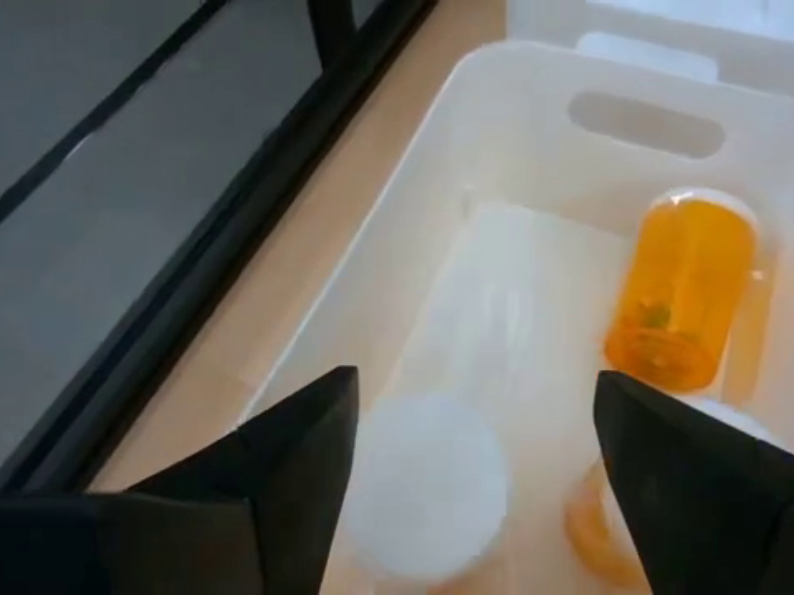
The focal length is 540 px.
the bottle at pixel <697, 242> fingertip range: 12.8 centimetres
